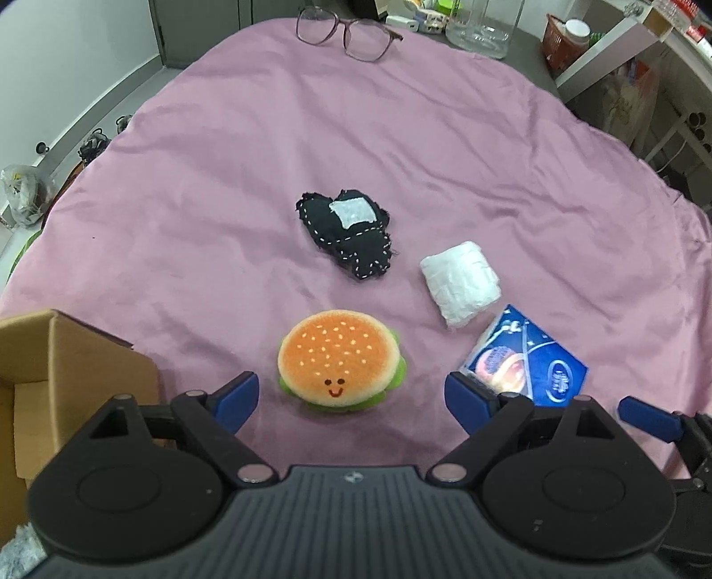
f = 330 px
shallower of the white wrapped roll at <460, 283> and the surface at <564, 531> = the surface at <564, 531>
direct distance the plush burger at <340, 358>–the surface at <308, 300> = 5.2 centimeters
the pink cloth at <266, 177> distance from viewpoint = 22.8 centimeters
